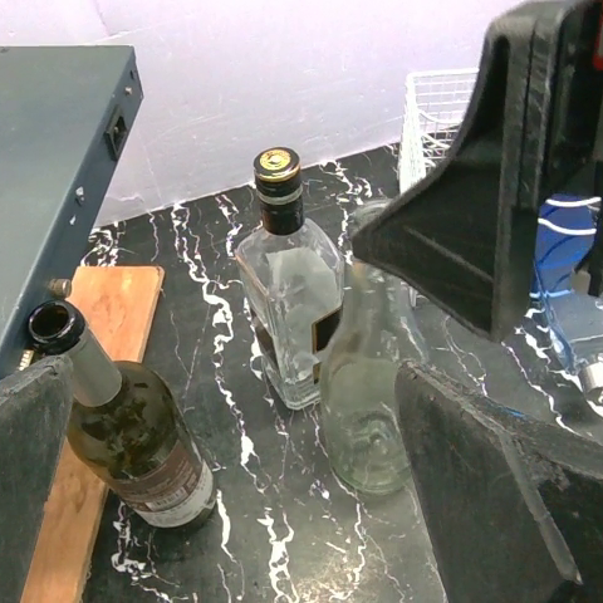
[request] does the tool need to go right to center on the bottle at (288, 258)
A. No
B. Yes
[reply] B
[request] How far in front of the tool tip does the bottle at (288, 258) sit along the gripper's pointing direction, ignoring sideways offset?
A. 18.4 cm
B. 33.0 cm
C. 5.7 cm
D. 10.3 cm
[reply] A
